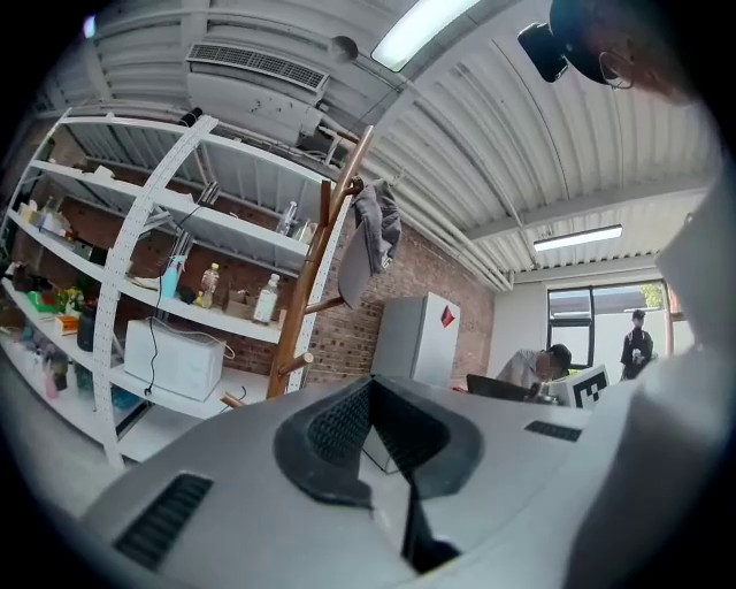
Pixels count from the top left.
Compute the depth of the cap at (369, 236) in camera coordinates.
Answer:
27.8 cm.
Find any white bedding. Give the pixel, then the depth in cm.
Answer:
I can't find the white bedding in this picture.
